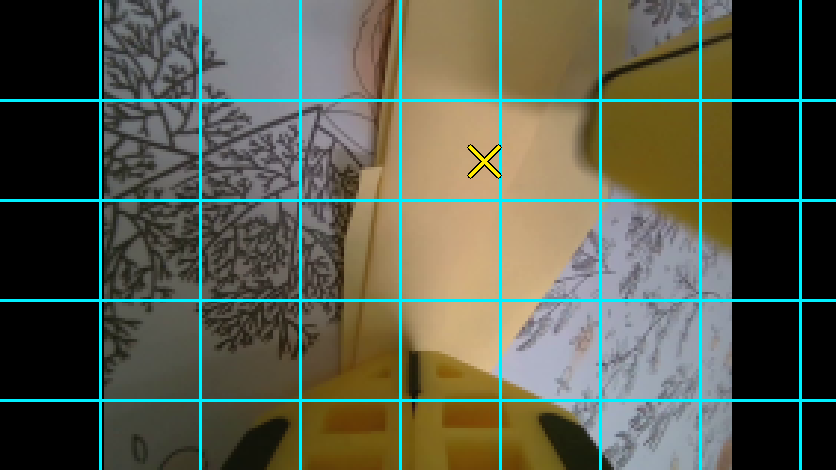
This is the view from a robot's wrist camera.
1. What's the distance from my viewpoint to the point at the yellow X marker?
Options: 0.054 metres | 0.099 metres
0.099 metres
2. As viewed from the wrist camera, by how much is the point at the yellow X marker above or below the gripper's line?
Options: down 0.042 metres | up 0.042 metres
up 0.042 metres
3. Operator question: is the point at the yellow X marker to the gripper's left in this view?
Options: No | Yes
No
